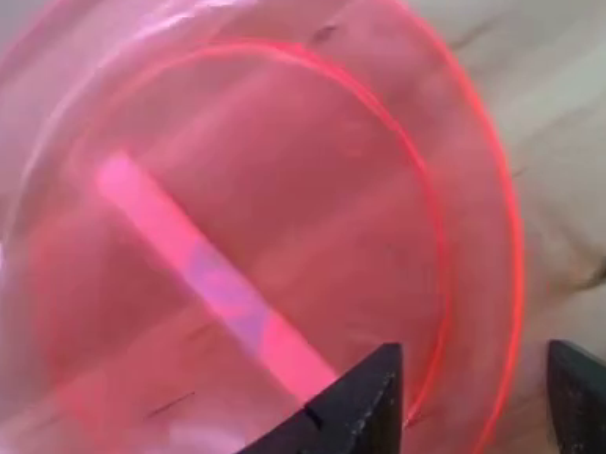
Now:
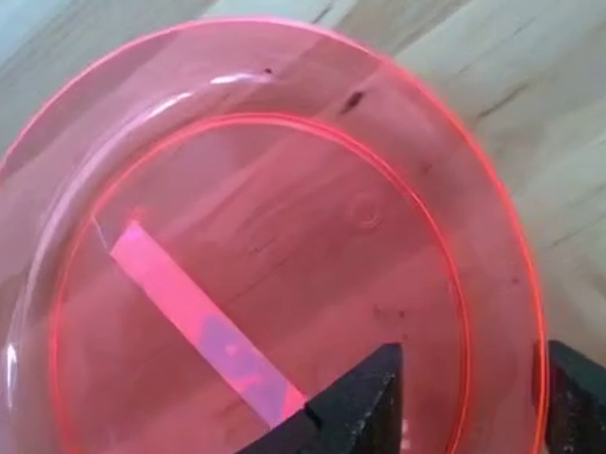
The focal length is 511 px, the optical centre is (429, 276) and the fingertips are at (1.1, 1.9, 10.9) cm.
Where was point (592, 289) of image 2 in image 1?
[548, 220]
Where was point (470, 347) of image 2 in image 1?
[446, 277]
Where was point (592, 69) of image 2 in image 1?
[557, 8]
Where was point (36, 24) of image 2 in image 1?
out of view
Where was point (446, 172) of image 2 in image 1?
[429, 101]
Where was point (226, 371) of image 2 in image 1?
[211, 297]
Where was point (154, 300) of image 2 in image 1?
[138, 226]
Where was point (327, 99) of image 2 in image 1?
[310, 24]
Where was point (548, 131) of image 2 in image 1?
[515, 65]
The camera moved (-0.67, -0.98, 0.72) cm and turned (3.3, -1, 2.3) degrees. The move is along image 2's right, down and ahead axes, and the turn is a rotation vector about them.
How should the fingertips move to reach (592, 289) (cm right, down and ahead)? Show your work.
Match in image 1: (548, 220)
Lens distortion: small
Without the rotation = (548, 220) rotated by (-3.3, 1, -2.3) degrees = (555, 245)
Disparity in y = 245 - 289 = -44 px
Pixels from centre = 245 - 276 = -31 px
Depth = (focal length * move down - pixels from centre * move ahead) / disparity = (511 * (-0.98) - (-31) * 0.72) / (-44) = (-500.78 - (-22.32)) / (-44) = -478.46 / (-44) = 10.9 cm
Right of the camera = (x - centre x) * depth / focal length = (592 - 429) * 10.9 / 511 = 3.5 cm
Down from the camera = (y - centre y) * depth / focal length = (289 - 276) * 10.9 / 511 = 0.3 cm
Offset = (right, down, depth) - fingertips = (3.5, 0.3, 10.9) - (1.1, 1.9, 10.9) = (2.4, -1.6, 0.0) cm
Would the fingertips close on that exact spot? maybe
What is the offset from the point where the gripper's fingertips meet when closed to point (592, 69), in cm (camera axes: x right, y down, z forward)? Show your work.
Match in image 1: (557, 8)
Lens distortion: small
Without the rotation = (557, 8) rotated by (-3.3, 1, -2.3) degrees = (553, 39)
Disparity in x = 553 - 592 = -39 px
Pixels from centre = 553 - 429 = 124 px
Depth = (focal length * move right - pixels from centre * move ahead) / disparity = (511 * (-0.67) - 124 * 0.72) / (-39) = (-342.37 - 89.28) / (-39) = -431.65 / (-39) = 11.1 cm
Right of the camera = (x - centre x) * depth / focal length = (592 - 429) * 11.1 / 511 = 3.5 cm
Down from the camera = (y - centre y) * depth / focal length = (69 - 276) * 11.1 / 511 = -4.5 cm
Offset = (right, down, depth) - fingertips = (3.5, -4.5, 11.1) - (1.1, 1.9, 10.9) = (2.4, -6.4, 0.2) cm
Would the fingertips close on that exact spot? no
